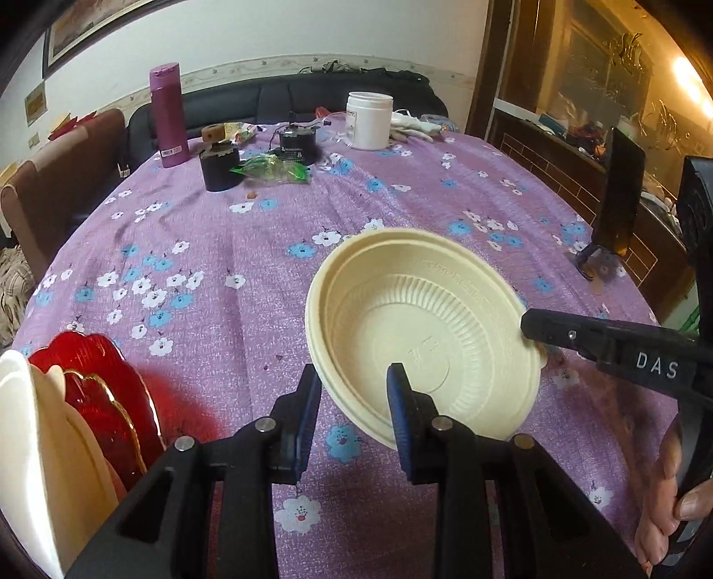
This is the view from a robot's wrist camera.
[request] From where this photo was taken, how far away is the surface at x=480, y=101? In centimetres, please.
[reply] 121.0 centimetres
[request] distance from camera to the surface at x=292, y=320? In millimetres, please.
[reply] 200 millimetres
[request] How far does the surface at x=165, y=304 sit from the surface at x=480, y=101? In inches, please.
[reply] 71.9 inches
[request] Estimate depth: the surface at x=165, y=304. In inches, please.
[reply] 7.8 inches
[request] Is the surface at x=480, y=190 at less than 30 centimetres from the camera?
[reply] no
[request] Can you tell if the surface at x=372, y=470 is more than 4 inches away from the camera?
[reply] yes
